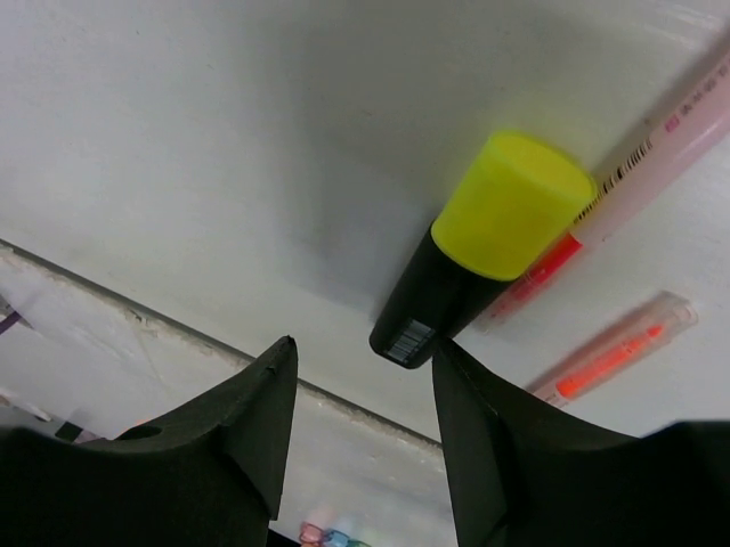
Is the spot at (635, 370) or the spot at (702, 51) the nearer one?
spot at (702, 51)

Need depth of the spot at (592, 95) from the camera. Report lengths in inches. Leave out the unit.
3.5

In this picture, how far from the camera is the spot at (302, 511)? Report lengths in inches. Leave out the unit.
21.0

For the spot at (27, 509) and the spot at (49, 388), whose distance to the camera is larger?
spot at (49, 388)

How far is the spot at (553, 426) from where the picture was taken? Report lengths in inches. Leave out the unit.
2.9

